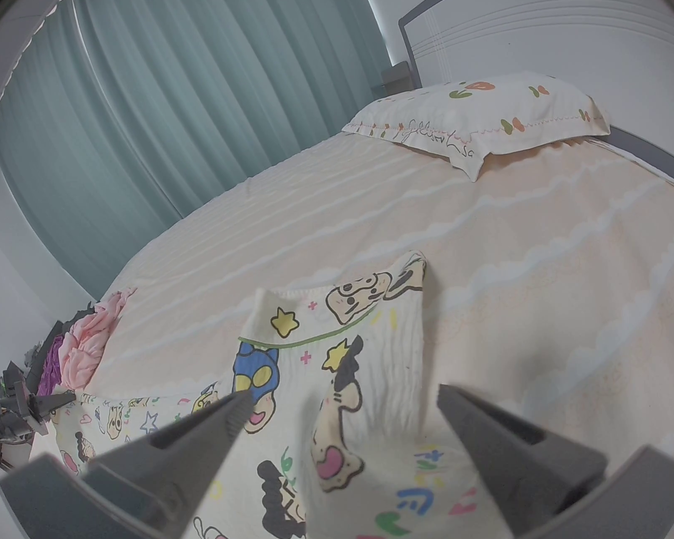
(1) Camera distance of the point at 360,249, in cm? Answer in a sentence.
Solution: The point at 360,249 has a depth from the camera of 20.5 centimeters.
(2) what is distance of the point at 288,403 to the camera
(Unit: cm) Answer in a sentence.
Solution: Along the camera's viewing axis, the point at 288,403 is 10.9 centimeters out.
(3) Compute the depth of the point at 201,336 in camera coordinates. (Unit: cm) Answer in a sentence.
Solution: The range from the camera to the point at 201,336 is 20.1 centimeters.
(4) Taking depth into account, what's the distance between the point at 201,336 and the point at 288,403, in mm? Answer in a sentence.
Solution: The real-world distance between the point at 201,336 and the point at 288,403 is approximately 149 millimeters.
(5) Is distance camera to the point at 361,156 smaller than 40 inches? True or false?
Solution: true
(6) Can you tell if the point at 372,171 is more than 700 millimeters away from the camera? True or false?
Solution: false
